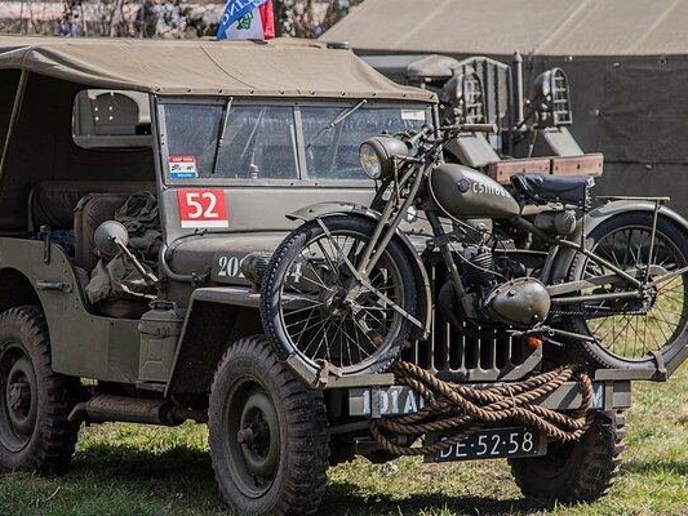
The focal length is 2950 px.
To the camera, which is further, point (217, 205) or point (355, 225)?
point (217, 205)

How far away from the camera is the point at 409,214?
11.5m

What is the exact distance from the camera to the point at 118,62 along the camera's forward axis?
1321cm

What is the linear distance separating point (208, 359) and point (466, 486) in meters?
1.62

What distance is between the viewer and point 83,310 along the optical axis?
12.9 metres

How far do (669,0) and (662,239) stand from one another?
18.2 metres

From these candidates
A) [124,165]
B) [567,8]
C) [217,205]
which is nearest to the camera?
[217,205]

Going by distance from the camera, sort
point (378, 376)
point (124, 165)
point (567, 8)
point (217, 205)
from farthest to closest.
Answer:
point (567, 8) > point (124, 165) > point (217, 205) > point (378, 376)

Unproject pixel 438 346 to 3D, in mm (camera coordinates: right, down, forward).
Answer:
(354, 332, 11102)

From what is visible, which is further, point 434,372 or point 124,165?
point 124,165

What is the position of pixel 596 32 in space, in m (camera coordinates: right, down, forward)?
(2.54, -2.26, 29.64)

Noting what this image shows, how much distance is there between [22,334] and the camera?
44.8 feet

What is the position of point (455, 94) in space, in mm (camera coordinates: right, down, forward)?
(974, -1432, 25904)

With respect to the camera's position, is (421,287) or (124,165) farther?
(124,165)

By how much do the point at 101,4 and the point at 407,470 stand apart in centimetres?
2375

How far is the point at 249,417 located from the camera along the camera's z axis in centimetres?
1119

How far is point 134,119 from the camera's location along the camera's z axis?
13910 mm

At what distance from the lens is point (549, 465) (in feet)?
40.5

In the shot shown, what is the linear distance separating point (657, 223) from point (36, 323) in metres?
3.56

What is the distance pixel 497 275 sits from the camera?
1084cm

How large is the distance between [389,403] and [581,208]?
3.69 ft

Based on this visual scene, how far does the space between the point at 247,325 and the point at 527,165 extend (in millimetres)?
13292

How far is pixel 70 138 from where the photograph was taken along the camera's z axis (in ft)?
50.0
